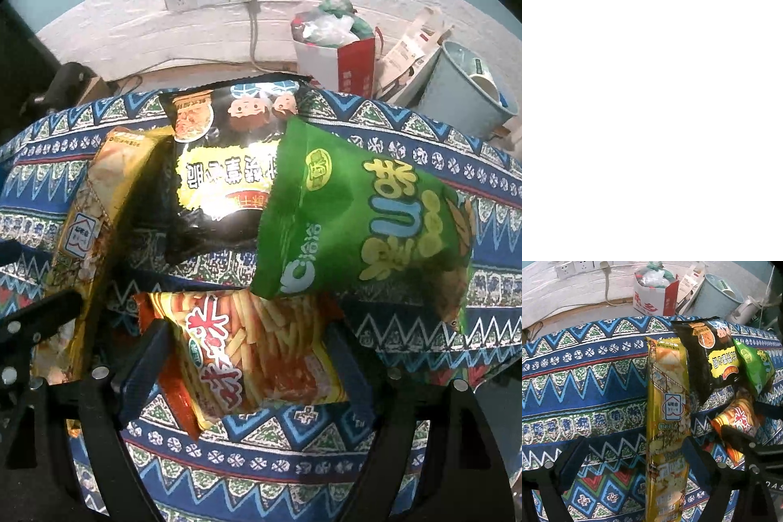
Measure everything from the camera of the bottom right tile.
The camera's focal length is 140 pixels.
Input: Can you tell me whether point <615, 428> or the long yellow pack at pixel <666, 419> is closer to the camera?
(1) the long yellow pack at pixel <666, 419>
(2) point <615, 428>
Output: 1
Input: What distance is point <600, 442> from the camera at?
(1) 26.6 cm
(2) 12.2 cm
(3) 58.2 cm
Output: 2
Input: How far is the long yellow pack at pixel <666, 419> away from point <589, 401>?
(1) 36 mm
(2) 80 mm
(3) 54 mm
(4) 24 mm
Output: 2
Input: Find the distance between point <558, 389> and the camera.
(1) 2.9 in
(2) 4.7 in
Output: 2
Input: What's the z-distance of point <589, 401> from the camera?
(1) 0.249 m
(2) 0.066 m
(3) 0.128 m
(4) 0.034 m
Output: 3
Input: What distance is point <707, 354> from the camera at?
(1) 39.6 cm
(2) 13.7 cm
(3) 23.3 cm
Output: 2
